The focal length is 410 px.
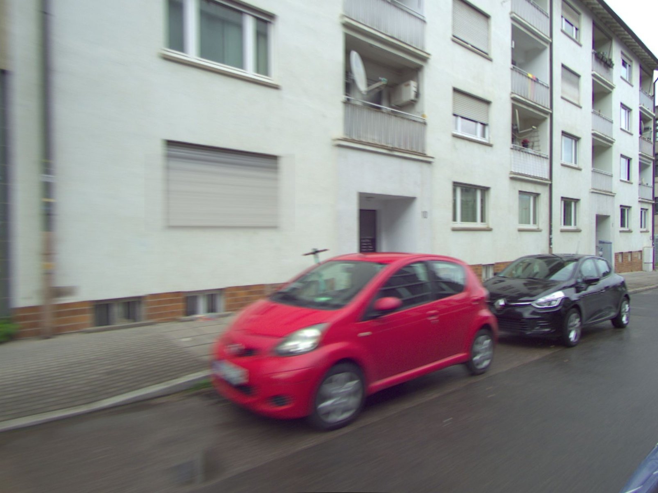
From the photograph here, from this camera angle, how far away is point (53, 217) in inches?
237

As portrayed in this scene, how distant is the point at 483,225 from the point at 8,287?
1220cm

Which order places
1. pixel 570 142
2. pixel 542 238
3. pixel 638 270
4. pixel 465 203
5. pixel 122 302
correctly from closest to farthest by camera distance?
1. pixel 122 302
2. pixel 465 203
3. pixel 542 238
4. pixel 570 142
5. pixel 638 270

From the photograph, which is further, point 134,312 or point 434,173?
point 434,173

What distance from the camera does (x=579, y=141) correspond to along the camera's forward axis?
1835 cm

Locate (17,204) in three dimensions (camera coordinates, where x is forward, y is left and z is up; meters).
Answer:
(5.79, 4.30, 0.56)

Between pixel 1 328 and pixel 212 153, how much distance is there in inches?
159

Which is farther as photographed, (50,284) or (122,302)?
(122,302)

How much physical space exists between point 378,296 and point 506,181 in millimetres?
10264

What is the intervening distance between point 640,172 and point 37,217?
29.1 meters

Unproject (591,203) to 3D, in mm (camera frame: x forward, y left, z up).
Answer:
(18924, -12450, 1990)

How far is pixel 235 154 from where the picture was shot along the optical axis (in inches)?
310

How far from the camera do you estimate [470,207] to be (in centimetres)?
1339

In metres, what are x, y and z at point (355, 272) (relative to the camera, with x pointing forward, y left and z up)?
(5.46, -0.36, -0.33)

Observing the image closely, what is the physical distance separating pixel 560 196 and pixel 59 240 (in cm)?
1744

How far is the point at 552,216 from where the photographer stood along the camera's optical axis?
53.4 feet

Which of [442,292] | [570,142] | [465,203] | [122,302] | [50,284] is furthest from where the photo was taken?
[570,142]

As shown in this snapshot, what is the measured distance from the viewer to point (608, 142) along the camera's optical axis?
2080 centimetres

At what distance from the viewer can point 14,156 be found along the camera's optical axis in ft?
18.9

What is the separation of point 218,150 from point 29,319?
3877 millimetres

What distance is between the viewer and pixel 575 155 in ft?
59.2

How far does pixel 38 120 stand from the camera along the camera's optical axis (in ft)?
19.5
